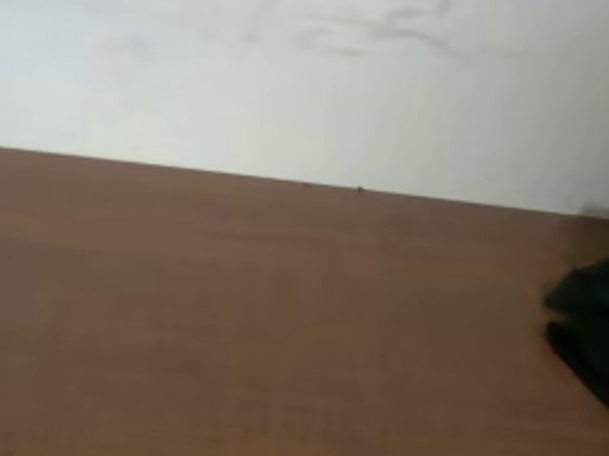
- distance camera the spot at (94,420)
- Approx. 340 mm
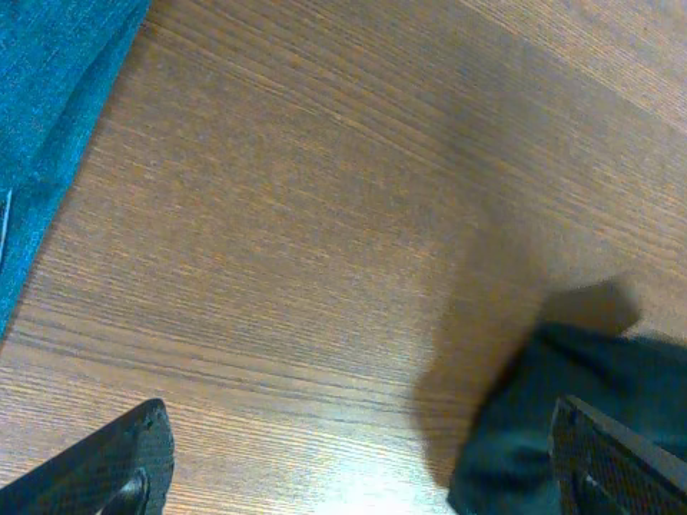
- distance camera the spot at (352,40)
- Approx. 271 mm
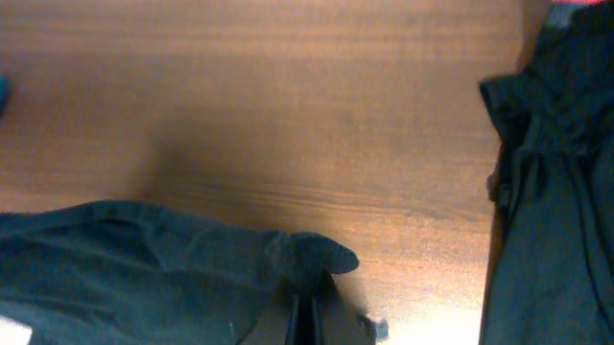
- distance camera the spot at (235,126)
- Approx. 528 mm
